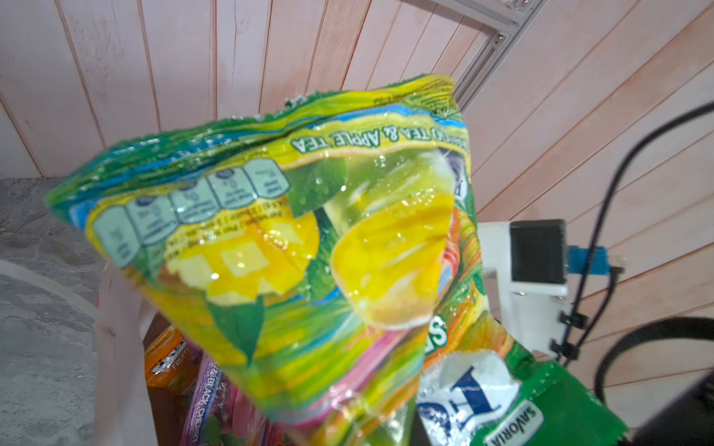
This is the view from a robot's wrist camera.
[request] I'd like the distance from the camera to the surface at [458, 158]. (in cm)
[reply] Looks like 10.0 centimetres.
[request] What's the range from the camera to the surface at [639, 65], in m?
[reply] Looks like 0.411 metres.
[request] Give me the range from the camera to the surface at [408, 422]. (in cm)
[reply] About 6.5 centimetres.
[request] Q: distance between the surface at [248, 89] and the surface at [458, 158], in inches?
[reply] Roughly 17.5 inches in a straight line.
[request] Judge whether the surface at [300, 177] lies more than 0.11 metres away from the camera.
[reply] Nope
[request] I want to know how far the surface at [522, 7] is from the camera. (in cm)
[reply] I'd say 49.9 centimetres.
